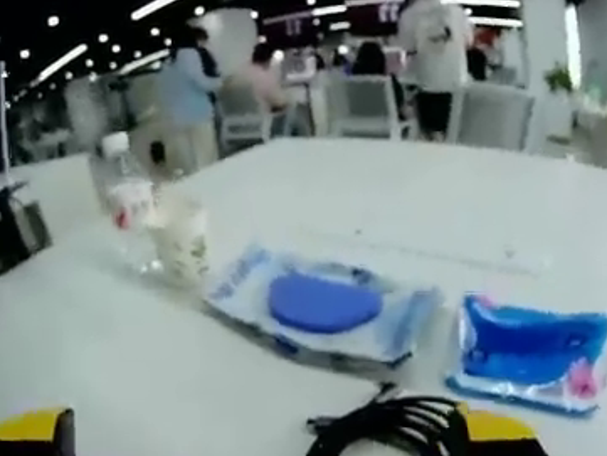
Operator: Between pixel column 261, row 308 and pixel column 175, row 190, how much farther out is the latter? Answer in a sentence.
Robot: The distance from the camera to pixel column 175, row 190 exceeds that to pixel column 261, row 308 by 0.413 meters.
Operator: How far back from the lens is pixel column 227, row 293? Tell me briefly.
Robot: The depth of pixel column 227, row 293 is 0.345 meters.
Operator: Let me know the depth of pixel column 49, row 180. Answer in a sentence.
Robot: The camera is separated from pixel column 49, row 180 by 1.645 meters.
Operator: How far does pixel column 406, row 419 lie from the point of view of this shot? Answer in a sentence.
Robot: From the lens, pixel column 406, row 419 is about 0.188 meters away.
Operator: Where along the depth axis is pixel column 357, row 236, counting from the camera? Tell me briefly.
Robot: Pixel column 357, row 236 is at a depth of 0.451 meters.
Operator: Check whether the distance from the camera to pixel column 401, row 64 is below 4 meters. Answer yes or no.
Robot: yes
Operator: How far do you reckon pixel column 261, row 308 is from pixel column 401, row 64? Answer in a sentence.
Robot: The estimated distance from pixel column 401, row 64 to pixel column 261, row 308 is 3.041 meters.
